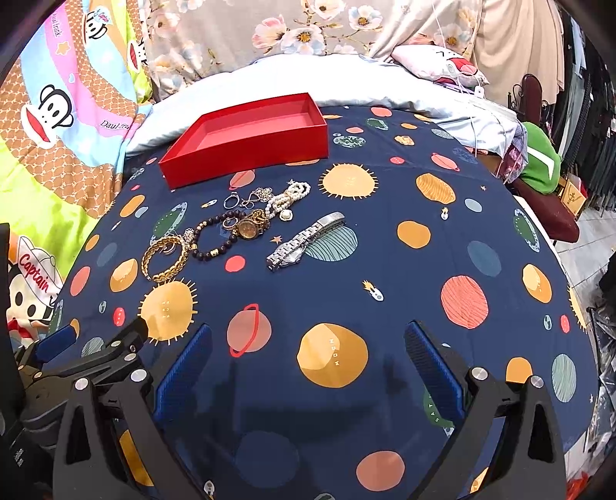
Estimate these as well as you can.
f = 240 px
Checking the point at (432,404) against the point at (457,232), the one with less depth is the point at (432,404).
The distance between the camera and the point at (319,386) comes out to 13.9 cm.
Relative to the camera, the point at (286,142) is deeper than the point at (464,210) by 5.3 cm.
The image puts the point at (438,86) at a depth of 65.3 cm.
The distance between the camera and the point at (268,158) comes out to 29.8 cm.
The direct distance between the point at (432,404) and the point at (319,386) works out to 7.8 cm.
